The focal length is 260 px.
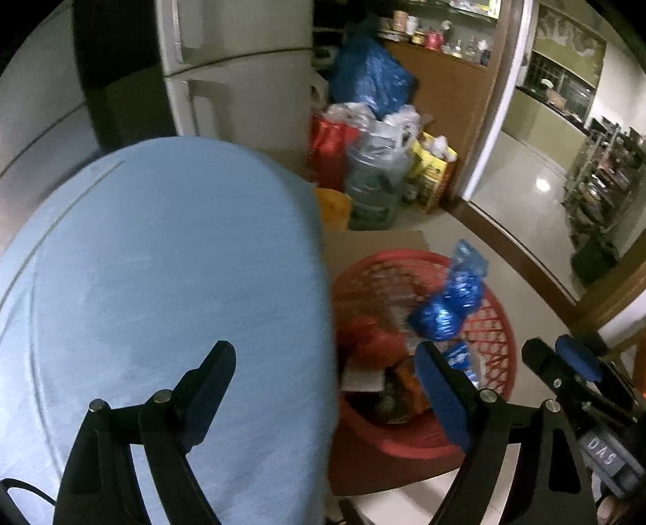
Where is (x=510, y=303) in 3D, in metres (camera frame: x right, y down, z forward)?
(0.849, 0.174, 0.920)

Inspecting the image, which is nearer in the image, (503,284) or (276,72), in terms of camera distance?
(276,72)

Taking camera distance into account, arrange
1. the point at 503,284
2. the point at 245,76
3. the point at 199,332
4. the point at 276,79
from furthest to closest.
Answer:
the point at 503,284
the point at 276,79
the point at 245,76
the point at 199,332

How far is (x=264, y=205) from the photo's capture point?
0.29m

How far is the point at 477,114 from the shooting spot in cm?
83.5

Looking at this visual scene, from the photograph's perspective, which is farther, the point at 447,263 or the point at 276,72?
the point at 276,72

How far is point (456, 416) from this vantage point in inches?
2.57

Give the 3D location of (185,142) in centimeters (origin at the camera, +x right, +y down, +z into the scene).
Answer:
(-26.9, -23.8, 41.2)

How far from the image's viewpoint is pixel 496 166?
1.77m

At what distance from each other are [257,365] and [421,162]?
111.5 centimetres

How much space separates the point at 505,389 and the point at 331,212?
0.81m

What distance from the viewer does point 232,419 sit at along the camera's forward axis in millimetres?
150

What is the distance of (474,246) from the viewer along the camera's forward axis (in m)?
1.12

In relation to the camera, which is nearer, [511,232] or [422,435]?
[422,435]

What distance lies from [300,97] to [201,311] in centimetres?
90.5

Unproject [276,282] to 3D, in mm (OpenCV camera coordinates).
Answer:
(-41, 17, 224)

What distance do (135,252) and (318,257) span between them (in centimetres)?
21.4

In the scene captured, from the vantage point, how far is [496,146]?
6.873 ft

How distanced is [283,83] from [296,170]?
0.40m

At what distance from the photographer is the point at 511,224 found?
4.178 feet

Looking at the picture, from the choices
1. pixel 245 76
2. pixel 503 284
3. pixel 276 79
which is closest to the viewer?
pixel 245 76

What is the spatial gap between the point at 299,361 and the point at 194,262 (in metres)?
0.14

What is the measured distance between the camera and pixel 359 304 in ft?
1.11
